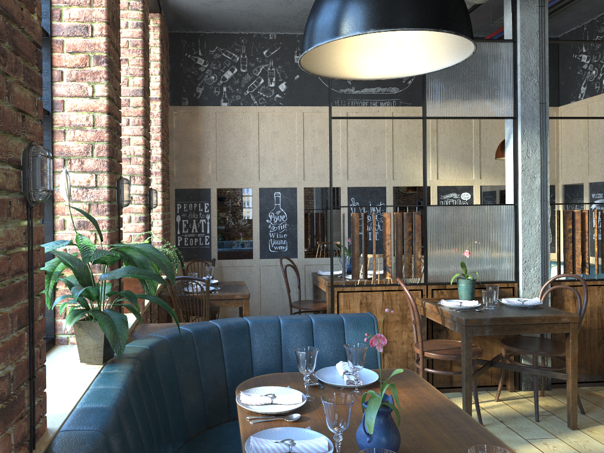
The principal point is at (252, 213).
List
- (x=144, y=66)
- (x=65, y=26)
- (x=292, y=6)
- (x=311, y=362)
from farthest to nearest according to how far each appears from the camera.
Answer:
(x=292, y=6) > (x=144, y=66) > (x=65, y=26) > (x=311, y=362)

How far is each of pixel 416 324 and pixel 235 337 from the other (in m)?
1.83

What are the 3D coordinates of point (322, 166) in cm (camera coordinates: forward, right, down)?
(565, 76, -51)

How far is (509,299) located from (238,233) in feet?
9.06

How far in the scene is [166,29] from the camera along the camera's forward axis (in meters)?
5.32

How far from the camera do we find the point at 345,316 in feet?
9.26

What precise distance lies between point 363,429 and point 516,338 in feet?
9.18

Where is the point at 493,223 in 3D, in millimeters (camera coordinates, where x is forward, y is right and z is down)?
(3997, 1852, 78)

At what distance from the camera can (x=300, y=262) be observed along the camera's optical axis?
5.63 meters

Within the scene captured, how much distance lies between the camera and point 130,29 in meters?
3.52

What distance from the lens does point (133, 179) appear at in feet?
11.5

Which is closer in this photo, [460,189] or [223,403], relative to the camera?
[223,403]

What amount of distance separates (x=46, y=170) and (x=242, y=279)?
444 centimetres

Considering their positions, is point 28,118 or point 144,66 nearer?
point 28,118

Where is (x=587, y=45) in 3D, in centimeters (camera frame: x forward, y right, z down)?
(543, 349, -175)

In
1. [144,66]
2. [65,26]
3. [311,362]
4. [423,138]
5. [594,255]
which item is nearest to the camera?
[311,362]

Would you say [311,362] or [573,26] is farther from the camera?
[573,26]

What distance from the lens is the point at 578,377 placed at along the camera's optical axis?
4.03 meters

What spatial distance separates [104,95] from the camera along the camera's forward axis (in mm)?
2301

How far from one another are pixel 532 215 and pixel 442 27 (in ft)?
10.2

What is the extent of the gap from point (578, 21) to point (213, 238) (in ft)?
14.5

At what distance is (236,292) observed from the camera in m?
4.32

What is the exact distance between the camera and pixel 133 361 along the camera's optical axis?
79.6 inches
